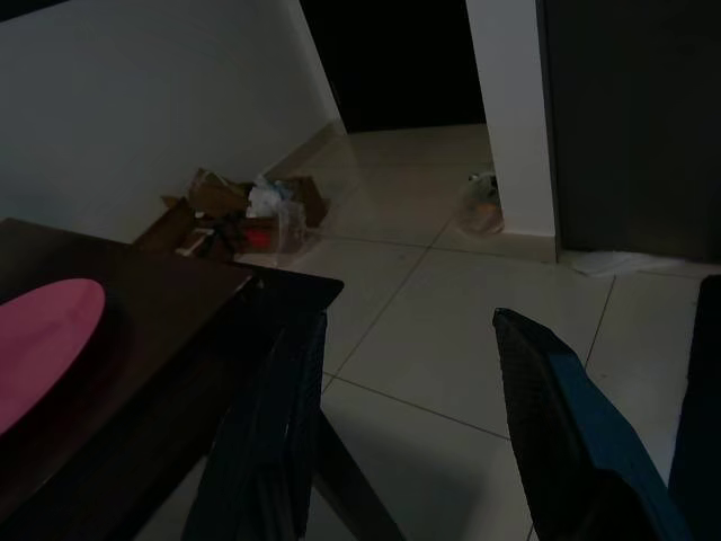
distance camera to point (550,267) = 116.2 centimeters
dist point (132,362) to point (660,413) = 87.1 centimeters
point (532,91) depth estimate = 94.1 centimeters
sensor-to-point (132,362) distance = 28.9 centimeters
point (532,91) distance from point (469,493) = 79.4 centimeters
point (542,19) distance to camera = 85.0 centimeters
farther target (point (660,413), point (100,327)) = point (660,413)
